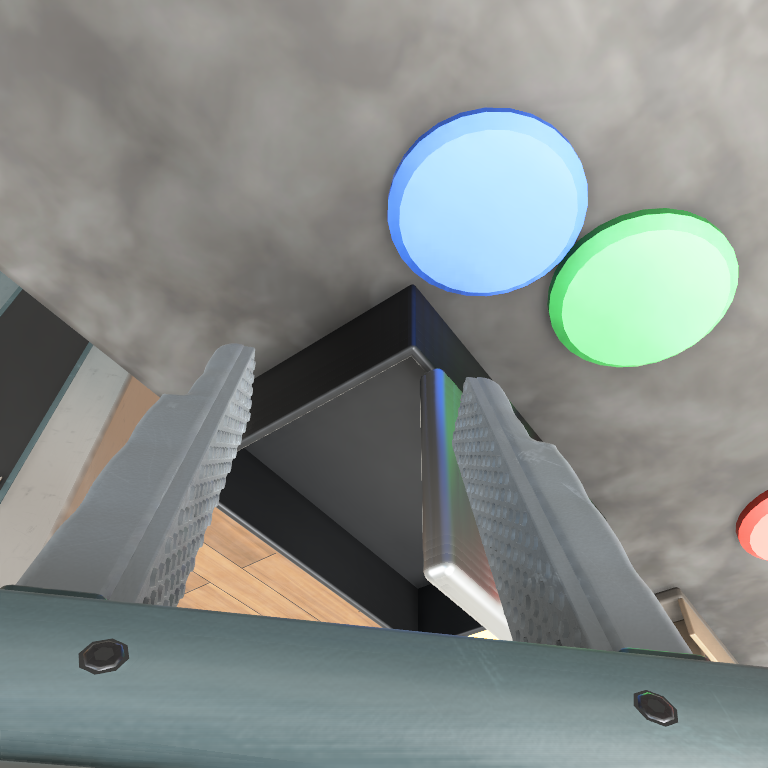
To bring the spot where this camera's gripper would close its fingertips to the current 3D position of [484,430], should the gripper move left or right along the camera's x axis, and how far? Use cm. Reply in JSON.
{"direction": "right", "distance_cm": 3.5}

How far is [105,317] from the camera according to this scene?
33.7cm

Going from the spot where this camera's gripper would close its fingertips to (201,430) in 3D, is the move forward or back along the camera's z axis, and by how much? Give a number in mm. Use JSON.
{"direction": "back", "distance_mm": 66}

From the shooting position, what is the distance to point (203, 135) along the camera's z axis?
274 mm

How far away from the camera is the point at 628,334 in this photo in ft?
1.057

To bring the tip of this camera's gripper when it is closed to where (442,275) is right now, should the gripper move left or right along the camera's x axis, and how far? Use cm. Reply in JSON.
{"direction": "right", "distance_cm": 3.5}

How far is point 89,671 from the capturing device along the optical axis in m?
0.065

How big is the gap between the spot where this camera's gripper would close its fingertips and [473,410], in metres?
0.040

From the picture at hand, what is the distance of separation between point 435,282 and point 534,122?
8.1 centimetres

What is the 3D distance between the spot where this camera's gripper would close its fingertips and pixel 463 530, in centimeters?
5.9

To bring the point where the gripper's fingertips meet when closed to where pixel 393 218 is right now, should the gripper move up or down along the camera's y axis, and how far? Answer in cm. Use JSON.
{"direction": "up", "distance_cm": 7.6}

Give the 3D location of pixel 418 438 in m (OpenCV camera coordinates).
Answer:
(0.020, 0.031, 0.382)

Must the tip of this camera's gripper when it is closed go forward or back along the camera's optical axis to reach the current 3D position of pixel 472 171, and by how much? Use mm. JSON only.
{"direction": "forward", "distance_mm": 63}

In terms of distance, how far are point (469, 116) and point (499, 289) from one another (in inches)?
3.13

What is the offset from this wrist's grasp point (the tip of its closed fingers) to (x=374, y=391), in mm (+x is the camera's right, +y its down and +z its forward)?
(3, 0, 151)

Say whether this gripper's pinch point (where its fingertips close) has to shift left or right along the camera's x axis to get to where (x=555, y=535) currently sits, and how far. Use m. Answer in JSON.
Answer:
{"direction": "right", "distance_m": 0.041}

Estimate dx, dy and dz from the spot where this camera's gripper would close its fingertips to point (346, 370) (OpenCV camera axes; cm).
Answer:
(-0.9, -1.0, 9.4)

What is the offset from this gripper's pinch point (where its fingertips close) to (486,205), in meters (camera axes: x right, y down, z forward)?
(0.052, -0.079, 0.072)

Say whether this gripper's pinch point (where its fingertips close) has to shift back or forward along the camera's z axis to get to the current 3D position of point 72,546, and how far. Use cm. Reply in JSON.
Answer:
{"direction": "back", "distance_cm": 10.9}

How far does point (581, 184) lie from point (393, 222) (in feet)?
0.263
